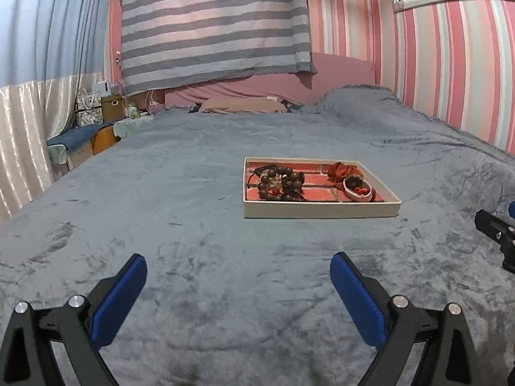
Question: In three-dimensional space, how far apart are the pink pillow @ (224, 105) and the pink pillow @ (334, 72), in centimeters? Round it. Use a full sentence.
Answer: The pink pillow @ (224, 105) and the pink pillow @ (334, 72) sit about 108 cm from each other.

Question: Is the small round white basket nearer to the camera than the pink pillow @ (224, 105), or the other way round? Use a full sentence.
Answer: In this photo, of the pink pillow @ (224, 105) and the small round white basket, the one closer to the camera is the small round white basket.

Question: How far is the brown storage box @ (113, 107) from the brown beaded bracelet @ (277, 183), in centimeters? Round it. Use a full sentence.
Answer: In the real scene, the brown storage box @ (113, 107) and the brown beaded bracelet @ (277, 183) are separated by 211 cm, point to point.

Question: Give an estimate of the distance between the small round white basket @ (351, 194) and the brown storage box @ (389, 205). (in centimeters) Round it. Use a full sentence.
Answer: Measured in 3D, the distance from the small round white basket @ (351, 194) to the brown storage box @ (389, 205) is 9 cm.

